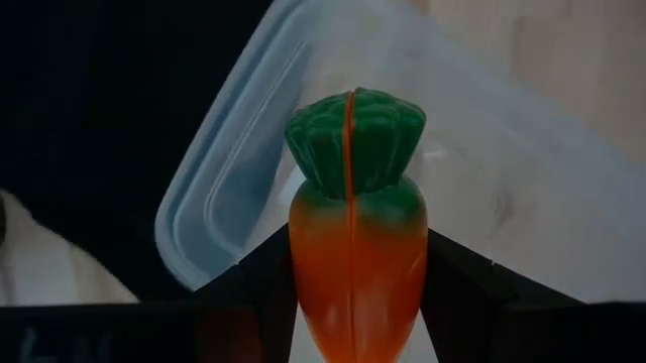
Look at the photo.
1. I'd like the distance from the camera to the orange carrot at (352,272). No need to be exact.
0.08m.
2. How much further from the lens than the point at (125,125) is the point at (68,274)? No need to be exact.
0.03m.
3. How far off is the point at (365,189) from whoever took this picture? No need to be exact.
0.08m.
